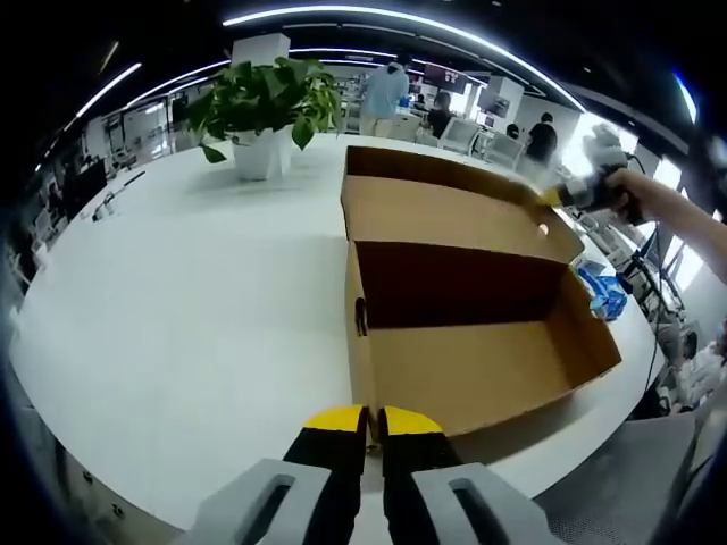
### Report the point-to-point distance between the surface at (266, 387) and the surface at (482, 144).
A. 8.007 meters
B. 3.757 meters
B.

### For my depth test, please say which of the surface at (266, 387) and the surface at (378, 115) is the farther object.
A. the surface at (266, 387)
B. the surface at (378, 115)
B.

### If you measured straight from the surface at (378, 115) to the surface at (309, 278) with a ruler, what would you get?
A. 5.764 meters
B. 2.665 meters
C. 3.919 meters
D. 8.477 meters
B.

### From the camera's point of view, is the surface at (385, 135) or the surface at (482, 144) farther away?
A. the surface at (482, 144)
B. the surface at (385, 135)
A.

### The surface at (309, 278) vs the surface at (298, 196): is the first one farther from the camera?
A. No
B. Yes
A.

